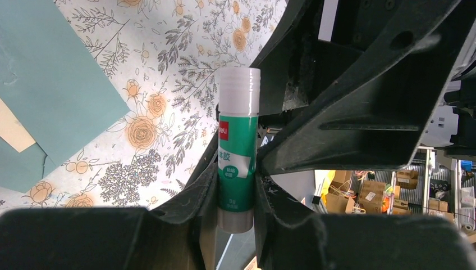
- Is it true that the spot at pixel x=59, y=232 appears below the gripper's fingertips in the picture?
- yes
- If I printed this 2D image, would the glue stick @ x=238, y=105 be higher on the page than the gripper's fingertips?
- yes
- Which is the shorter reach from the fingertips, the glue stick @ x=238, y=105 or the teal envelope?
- the glue stick
